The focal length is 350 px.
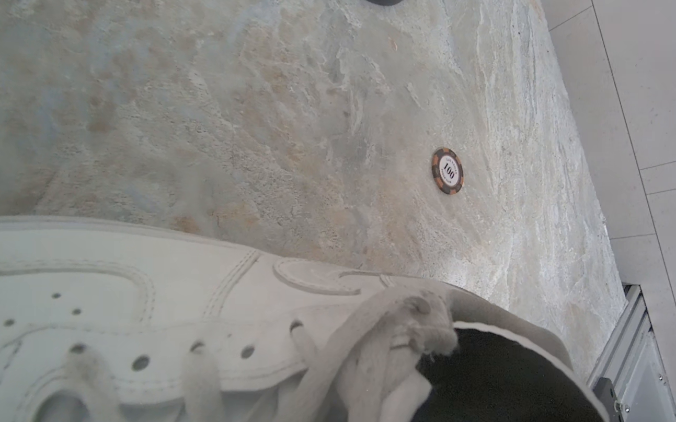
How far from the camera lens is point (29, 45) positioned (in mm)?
164

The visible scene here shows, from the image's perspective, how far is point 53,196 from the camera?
0.159 m

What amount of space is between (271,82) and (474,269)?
22.2 cm

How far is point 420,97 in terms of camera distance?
300 millimetres

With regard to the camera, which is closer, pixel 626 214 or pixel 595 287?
pixel 595 287

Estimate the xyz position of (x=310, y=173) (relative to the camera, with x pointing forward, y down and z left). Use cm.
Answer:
(22.9, -2.2, 1.6)

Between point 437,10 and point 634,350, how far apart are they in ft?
1.739

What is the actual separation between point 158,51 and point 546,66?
0.472 metres

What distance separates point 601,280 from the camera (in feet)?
1.488

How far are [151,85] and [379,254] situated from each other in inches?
6.39

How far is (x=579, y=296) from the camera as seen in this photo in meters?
0.410

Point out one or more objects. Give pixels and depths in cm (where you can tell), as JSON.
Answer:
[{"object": "white laced shoe", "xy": [103, 340]}, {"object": "stone-patterned table", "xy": [157, 79], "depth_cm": 18.9}, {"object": "poker chip", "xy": [447, 170], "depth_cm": 30.2}]

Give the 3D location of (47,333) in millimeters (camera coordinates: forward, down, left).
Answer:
(107, 33, 81)

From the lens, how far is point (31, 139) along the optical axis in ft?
0.520

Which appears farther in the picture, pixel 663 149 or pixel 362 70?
pixel 663 149

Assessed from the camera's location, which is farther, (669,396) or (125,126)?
(669,396)

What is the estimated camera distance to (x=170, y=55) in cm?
19.4

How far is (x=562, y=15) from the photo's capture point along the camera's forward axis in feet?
1.626
